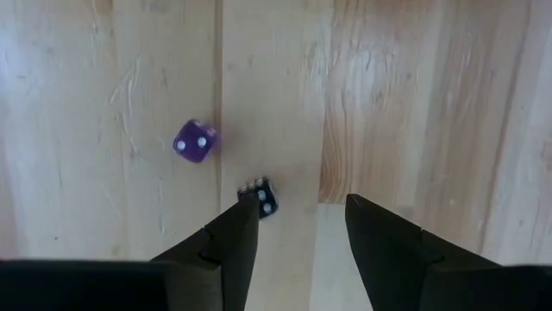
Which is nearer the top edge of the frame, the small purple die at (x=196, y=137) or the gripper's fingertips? the small purple die at (x=196, y=137)
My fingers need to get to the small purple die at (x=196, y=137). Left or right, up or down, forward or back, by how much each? 1.6 in left, then 1.0 in up, then 0.3 in forward
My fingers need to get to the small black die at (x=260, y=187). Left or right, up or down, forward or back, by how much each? 0.7 in left, then 0.0 in up, then 0.5 in forward
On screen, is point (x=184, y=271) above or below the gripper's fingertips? below
